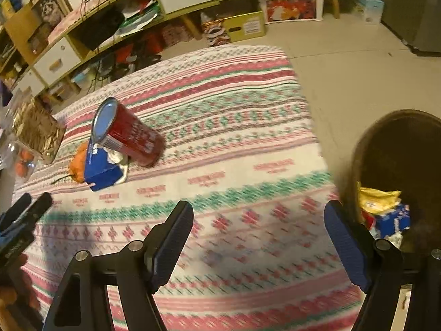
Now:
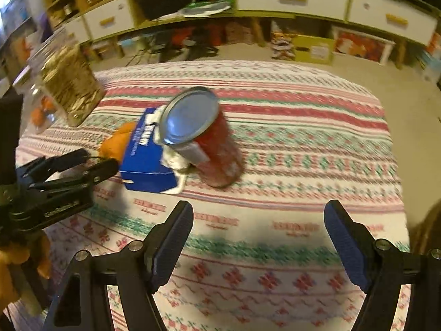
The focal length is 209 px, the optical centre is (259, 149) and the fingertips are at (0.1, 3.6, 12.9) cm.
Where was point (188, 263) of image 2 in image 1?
[138, 228]
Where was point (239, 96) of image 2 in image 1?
[157, 92]
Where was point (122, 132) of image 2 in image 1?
[80, 151]
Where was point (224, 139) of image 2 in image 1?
[131, 127]
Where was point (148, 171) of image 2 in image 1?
[101, 171]
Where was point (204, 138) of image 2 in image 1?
[115, 131]
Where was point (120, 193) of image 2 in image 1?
[90, 196]
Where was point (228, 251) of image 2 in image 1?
[162, 211]
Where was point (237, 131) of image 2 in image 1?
[157, 120]
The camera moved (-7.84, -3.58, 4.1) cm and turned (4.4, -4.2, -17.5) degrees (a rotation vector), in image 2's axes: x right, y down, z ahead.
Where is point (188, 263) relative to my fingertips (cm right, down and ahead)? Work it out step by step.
Same point in image 1: (138, 228)
Lens distortion: too large to triangulate
Estimated depth ≈ 14.9 cm
Right of the camera ≈ -5.9 cm
Down from the camera ≈ 9.6 cm
Offset = (right, down, depth) − fingertips = (-5.9, 9.6, 14.9) − (0.1, 3.6, 12.9) = (-6.0, 6.0, 2.0) cm
If I closed now, would that point be between the fingertips? no
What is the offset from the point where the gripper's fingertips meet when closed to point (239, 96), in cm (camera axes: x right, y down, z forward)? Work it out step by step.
Same point in image 1: (157, 92)
Lens distortion: too large to triangulate
Estimated depth ≈ 25.8 cm
Right of the camera = (x − centre x) × depth ÷ focal length = (239 − 259) × 25.8 ÷ 209 = -2.5 cm
Down from the camera = (y − centre y) × depth ÷ focal length = (96 − 149) × 25.8 ÷ 209 = -6.5 cm
Offset = (right, down, depth) − fingertips = (-2.5, -6.5, 25.8) − (0.1, 3.6, 12.9) = (-2.6, -10.1, 12.9) cm
If I closed now, would that point be between the fingertips? no
